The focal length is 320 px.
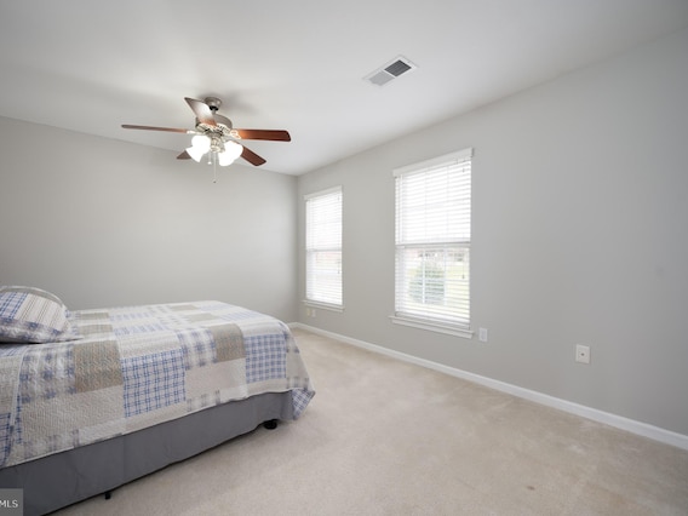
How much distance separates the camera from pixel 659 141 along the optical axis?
2133mm

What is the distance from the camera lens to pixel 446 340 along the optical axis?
3.24 m

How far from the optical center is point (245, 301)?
15.0 feet

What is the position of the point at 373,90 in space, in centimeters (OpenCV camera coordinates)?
(24, -138, 262)

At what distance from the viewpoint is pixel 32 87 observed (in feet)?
7.92

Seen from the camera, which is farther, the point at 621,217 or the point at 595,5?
the point at 621,217

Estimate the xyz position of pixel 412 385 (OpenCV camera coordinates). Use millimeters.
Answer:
(613, 1159, 2908)

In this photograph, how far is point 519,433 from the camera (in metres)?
2.16

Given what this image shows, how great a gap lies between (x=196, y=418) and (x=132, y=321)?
0.97 meters

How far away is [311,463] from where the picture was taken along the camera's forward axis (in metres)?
1.78

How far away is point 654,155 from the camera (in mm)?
2150

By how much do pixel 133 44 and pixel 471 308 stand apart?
333 cm

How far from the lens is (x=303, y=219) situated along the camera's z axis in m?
5.05

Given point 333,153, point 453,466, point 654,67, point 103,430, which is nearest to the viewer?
point 103,430

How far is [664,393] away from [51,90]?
4.96 m

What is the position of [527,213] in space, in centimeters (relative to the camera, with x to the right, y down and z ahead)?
(151, -37, 271)

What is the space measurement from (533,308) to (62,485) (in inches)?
125

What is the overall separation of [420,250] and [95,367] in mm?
2914

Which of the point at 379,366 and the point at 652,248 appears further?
the point at 379,366

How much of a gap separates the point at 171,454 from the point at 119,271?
2640 mm

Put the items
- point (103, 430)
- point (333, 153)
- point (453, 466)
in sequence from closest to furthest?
point (103, 430) → point (453, 466) → point (333, 153)

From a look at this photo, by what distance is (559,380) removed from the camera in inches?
99.7

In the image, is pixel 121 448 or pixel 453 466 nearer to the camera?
pixel 121 448
